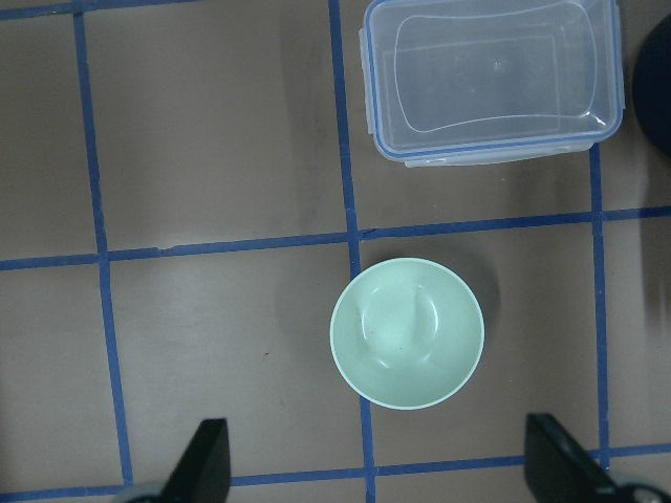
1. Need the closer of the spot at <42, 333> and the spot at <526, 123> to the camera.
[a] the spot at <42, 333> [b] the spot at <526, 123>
b
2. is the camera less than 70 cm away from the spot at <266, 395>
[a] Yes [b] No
a
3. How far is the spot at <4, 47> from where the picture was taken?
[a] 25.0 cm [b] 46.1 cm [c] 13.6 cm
b
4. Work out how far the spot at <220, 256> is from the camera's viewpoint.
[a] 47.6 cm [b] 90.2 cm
a
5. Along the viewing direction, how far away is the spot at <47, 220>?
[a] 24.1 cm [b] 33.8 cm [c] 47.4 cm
c
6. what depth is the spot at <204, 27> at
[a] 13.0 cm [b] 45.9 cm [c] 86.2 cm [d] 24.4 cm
b
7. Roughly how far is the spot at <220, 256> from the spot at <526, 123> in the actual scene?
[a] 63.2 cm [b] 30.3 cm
b
